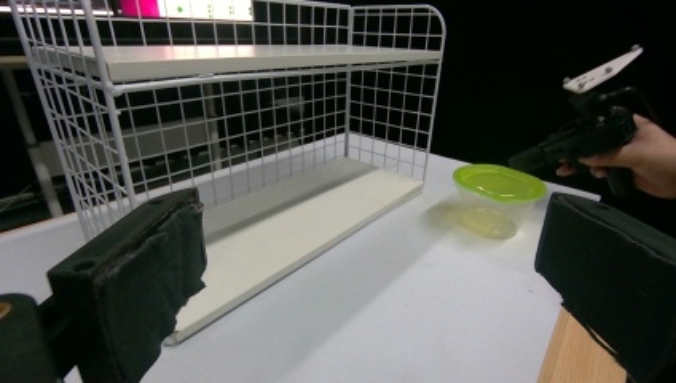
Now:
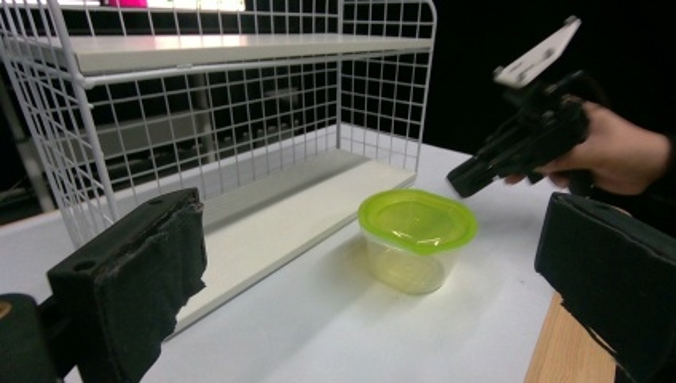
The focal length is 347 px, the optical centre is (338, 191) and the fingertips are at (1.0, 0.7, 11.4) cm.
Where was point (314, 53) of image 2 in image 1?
[325, 64]
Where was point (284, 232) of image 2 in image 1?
[294, 238]
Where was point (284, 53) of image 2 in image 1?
[297, 63]
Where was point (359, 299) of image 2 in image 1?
[369, 305]
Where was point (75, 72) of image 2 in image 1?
[106, 80]
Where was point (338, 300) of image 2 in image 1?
[348, 306]
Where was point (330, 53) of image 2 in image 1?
[340, 64]
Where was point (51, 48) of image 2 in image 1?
[82, 57]
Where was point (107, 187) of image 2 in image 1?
[130, 190]
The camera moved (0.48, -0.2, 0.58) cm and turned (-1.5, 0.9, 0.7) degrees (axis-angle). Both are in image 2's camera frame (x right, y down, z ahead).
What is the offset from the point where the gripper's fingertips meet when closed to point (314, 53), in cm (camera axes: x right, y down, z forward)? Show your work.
In image 1: (325, 64)
Lens distortion: small
With the camera's turn undone = (325, 64) rotated by (1.5, -0.9, -0.7) degrees = (318, 54)
Disparity in x = 318 − 314 = 4 px, too small to triangulate
Depth ≈ 28.4 cm
Right of the camera = (x − centre x) × depth ÷ focal length = (314 − 338) × 28.4 ÷ 347 = -2.0 cm
Down from the camera = (y − centre y) × depth ÷ focal length = (53 − 191) × 28.4 ÷ 347 = -11.3 cm
From the fingertips = (right, down, depth) − fingertips = (-2.0, -11.3, 28.4) − (1.0, 0.7, 11.4) = (-3.0, -12.0, 17.0) cm
Would the fingertips close on that exact spot? no
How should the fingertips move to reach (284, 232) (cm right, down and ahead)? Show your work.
In image 1: (294, 238)
Lens distortion: small
With the camera's turn undone = (294, 238) rotated by (1.5, -0.9, -0.7) degrees = (289, 229)
Disparity in x = 289 − 284 = 5 px, too small to triangulate
Depth ≈ 36.8 cm
Right of the camera = (x − centre x) × depth ÷ focal length = (284 − 338) × 36.8 ÷ 347 = -5.7 cm
Down from the camera = (y − centre y) × depth ÷ focal length = (232 − 191) × 36.8 ÷ 347 = 4.3 cm
From the fingertips = (right, down, depth) − fingertips = (-5.7, 4.3, 36.8) − (1.0, 0.7, 11.4) = (-6.7, 3.6, 25.4) cm
Would the fingertips close on that exact spot? no
